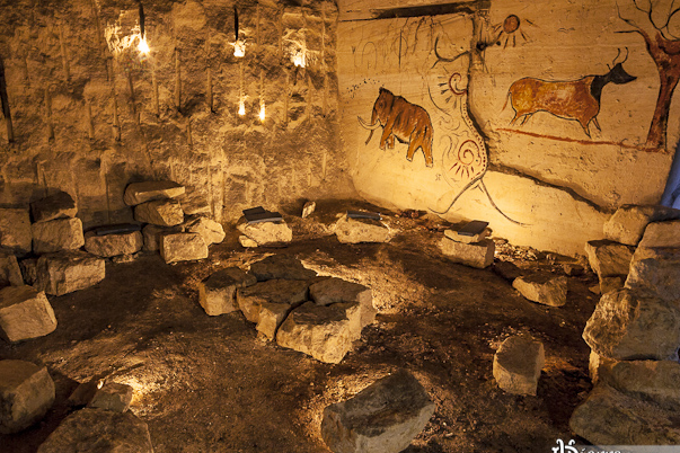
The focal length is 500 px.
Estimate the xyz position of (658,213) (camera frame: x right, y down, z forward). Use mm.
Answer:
(3016, -119, 4884)

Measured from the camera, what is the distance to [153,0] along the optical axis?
548 cm

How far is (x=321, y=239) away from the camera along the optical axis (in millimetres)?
6291

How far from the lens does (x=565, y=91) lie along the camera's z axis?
5.31 meters

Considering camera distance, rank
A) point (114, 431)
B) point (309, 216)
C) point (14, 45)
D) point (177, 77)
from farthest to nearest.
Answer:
point (309, 216) > point (177, 77) > point (14, 45) > point (114, 431)

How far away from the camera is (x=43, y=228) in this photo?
15.7 feet

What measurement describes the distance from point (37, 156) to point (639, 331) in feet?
18.0

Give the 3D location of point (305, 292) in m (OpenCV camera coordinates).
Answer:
(-0.31, 0.58, 4.30)

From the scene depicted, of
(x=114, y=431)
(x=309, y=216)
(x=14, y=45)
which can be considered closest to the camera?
(x=114, y=431)

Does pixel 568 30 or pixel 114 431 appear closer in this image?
pixel 114 431

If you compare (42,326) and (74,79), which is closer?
(42,326)

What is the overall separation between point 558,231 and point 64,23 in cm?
565

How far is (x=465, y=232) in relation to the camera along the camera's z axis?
5.64 metres

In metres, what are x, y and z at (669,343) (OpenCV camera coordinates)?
(2.22, 0.79, 3.45)

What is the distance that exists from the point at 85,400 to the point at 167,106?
3.66m

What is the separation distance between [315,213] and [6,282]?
386 cm

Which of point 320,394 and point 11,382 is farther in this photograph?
point 320,394

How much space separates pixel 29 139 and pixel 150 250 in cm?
163

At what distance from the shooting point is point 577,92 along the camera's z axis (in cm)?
522

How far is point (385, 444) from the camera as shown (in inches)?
114

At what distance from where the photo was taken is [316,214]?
276 inches

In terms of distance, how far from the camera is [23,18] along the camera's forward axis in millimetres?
4668

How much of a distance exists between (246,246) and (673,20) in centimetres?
473
